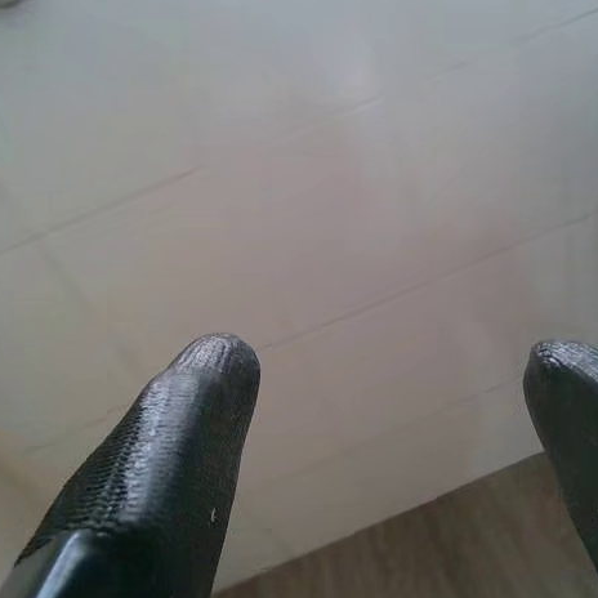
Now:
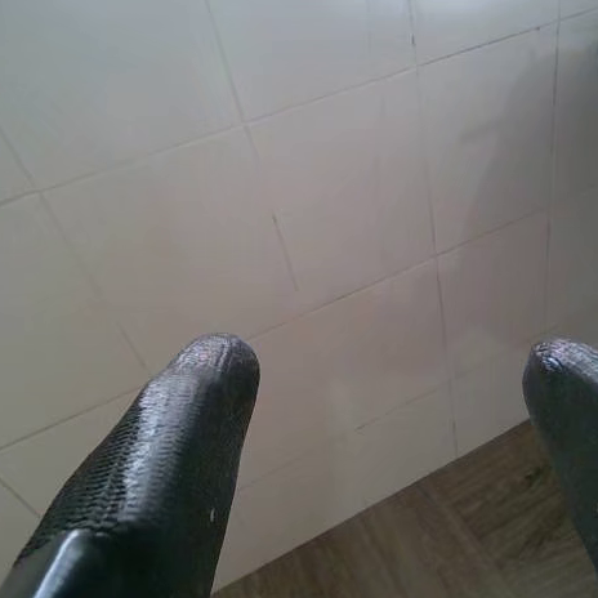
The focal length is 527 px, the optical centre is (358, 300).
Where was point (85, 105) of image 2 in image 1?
[259, 83]
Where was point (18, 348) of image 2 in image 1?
[196, 299]
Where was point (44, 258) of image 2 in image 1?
[220, 220]
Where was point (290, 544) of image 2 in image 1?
[414, 501]
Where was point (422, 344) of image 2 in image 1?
[552, 313]
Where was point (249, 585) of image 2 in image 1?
[374, 534]
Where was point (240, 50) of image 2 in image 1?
[392, 25]
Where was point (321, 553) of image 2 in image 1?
[443, 512]
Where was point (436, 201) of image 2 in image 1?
[574, 166]
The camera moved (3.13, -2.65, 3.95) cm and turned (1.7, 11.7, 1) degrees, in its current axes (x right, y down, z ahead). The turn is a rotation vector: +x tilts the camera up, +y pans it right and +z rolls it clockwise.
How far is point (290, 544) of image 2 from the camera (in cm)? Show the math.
In image 1: (414, 501)
Lens distortion: small
Without the rotation = (414, 501) rotated by (-1.7, -11.7, -1) degrees = (310, 519)
Parallax in y = 519 - 544 = -25 px
Pixels from centre = 519 - 300 = 219 px
Depth = (focal length * move down - pixels from centre * move ahead) / parallax = (527 * (-2.65) - 219 * 3.95) / (-25) = (-1396.55 - 865.05) / (-25) = -2261.6 / (-25) = 90.5 cm
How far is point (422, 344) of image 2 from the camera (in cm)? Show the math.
In image 1: (552, 313)
Lens distortion: small
Without the rotation = (552, 313) rotated by (-1.7, -11.7, -1) degrees = (437, 325)
Parallax in y = 325 - 344 = -19 px
Pixels from centre = 325 - 300 = 25 px
Depth = (focal length * move down - pixels from centre * move ahead) / parallax = (527 * (-2.65) - 25 * 3.95) / (-19) = (-1396.55 - 98.75) / (-19) = -1495.3 / (-19) = 78.7 cm
